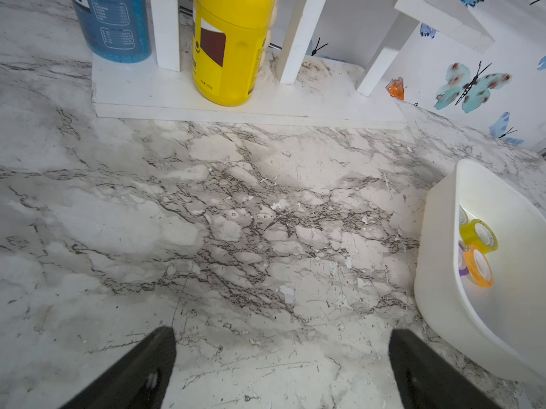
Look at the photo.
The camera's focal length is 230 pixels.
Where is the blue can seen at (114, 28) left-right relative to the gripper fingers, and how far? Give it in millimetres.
Maybe 163 millimetres left.

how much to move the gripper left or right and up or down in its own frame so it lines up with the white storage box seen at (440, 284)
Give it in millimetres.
Go 153 millimetres right and 72 millimetres down.

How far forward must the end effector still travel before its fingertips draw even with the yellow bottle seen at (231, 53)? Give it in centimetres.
20.0 centimetres along the approach axis.

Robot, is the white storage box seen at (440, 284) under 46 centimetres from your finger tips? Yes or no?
yes

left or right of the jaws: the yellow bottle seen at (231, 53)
I'd say left.

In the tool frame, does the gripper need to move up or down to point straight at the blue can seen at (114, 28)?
In the end effector's frame, the vertical direction toward the blue can seen at (114, 28) is up.

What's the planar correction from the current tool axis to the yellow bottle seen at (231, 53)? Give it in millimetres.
The gripper should go 49 millimetres left and 113 millimetres up.

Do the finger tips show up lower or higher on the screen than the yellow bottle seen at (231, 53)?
The finger tips are lower in the frame.

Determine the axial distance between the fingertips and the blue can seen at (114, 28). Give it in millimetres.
Estimated 212 millimetres.

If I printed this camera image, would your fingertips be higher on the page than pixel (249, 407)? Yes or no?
Yes.

